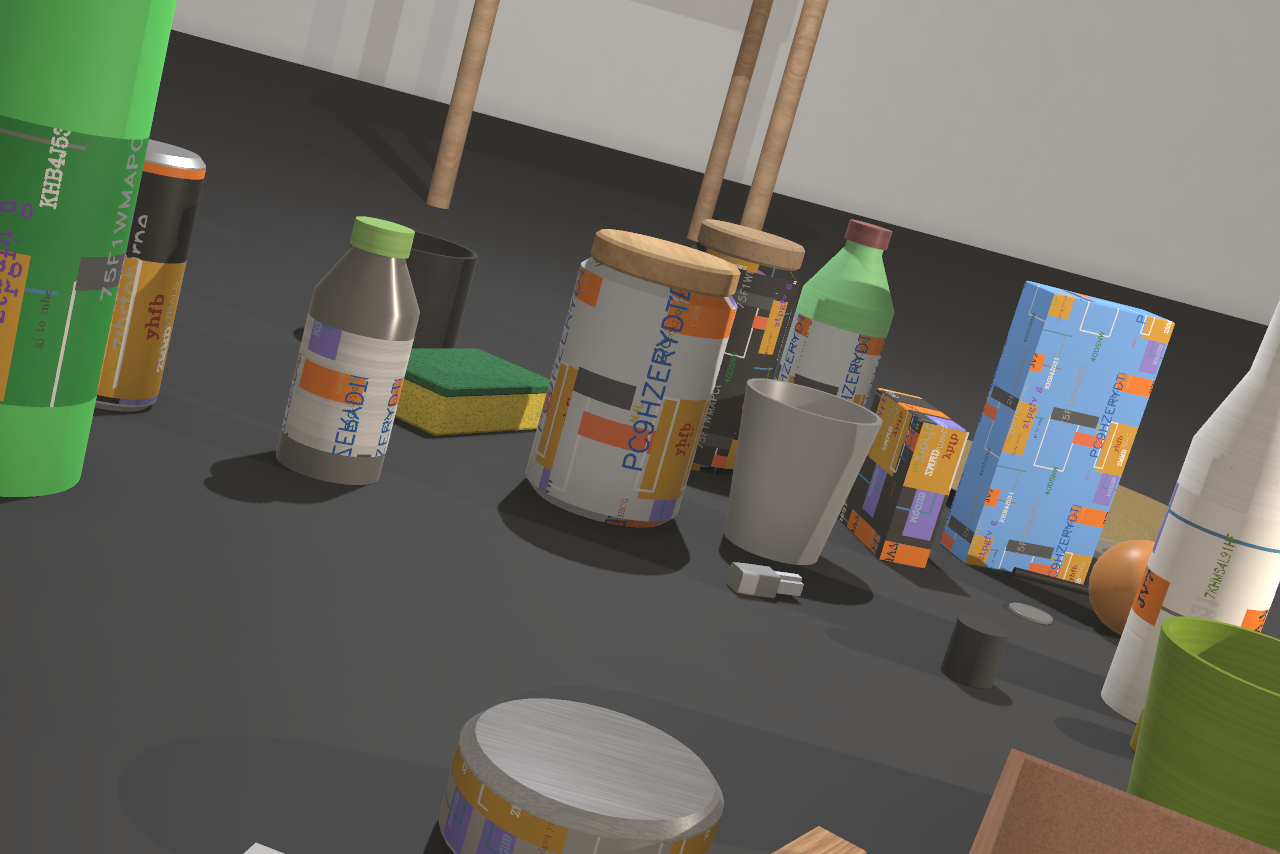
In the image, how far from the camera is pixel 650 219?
2.513m

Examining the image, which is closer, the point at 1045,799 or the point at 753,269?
the point at 1045,799

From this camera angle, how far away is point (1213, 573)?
0.768 metres

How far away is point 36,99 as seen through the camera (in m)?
0.631

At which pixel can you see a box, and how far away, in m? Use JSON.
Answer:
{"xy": [904, 479], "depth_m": 0.940}

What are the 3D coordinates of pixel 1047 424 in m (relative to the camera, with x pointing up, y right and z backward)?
(0.002, 0.247, -0.983)

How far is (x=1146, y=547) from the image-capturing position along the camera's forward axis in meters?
0.921

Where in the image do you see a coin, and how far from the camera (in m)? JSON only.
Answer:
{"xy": [1030, 613], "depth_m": 0.922}

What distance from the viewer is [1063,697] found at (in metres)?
0.798

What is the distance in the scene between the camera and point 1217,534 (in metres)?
0.765

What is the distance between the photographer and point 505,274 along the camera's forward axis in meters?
1.603

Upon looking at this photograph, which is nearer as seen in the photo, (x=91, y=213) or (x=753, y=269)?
(x=91, y=213)

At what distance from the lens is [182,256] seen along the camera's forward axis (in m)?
0.826

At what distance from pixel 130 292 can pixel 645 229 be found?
5.188 ft

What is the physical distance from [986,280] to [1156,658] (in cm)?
259.5

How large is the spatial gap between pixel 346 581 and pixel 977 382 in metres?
1.192

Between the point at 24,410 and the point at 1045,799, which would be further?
the point at 24,410

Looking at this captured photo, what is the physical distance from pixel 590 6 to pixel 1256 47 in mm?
1645

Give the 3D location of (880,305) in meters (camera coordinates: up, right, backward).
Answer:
(0.082, 0.162, -1.096)
